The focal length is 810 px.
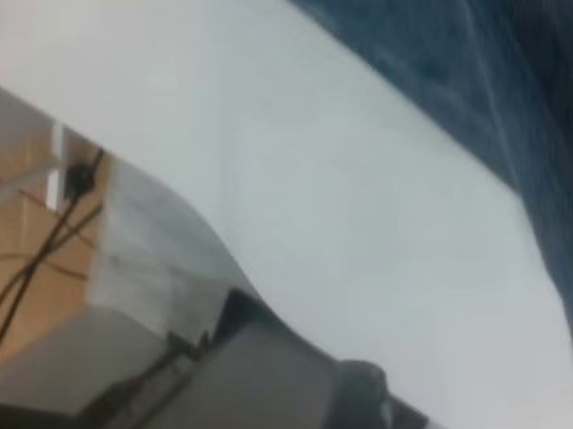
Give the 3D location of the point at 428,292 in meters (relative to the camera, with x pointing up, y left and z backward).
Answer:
(-0.022, -0.040, -0.229)

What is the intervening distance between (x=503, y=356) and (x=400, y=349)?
0.03 m

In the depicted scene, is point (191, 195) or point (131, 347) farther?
point (131, 347)

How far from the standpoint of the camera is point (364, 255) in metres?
0.23

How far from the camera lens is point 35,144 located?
1400 mm

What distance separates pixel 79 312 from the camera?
0.77 metres

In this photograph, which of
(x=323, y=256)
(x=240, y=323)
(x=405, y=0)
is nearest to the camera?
(x=405, y=0)

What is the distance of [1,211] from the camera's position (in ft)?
5.12

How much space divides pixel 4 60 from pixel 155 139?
0.203ft

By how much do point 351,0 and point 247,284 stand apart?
502 mm

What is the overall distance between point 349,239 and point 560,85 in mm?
79

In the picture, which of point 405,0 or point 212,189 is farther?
point 212,189

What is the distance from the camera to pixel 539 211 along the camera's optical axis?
185 mm

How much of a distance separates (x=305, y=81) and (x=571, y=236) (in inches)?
3.18

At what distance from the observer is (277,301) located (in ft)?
0.83

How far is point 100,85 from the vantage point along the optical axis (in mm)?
256

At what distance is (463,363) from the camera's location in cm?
23.2

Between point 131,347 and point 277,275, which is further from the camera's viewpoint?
point 131,347

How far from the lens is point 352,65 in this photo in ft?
0.69

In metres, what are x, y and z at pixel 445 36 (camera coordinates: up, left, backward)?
(0.040, -0.036, -0.180)

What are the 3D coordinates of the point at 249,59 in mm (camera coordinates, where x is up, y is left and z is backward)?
(43, 10, -225)

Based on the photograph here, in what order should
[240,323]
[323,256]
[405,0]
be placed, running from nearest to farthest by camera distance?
[405,0] → [323,256] → [240,323]

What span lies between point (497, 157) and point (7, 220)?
148.7 cm
